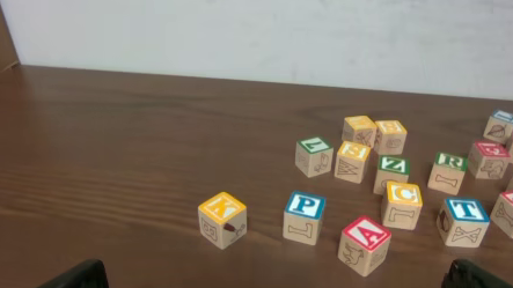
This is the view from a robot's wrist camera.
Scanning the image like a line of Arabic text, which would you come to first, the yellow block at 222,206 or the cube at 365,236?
the cube
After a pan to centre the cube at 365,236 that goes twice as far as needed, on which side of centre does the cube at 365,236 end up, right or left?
left
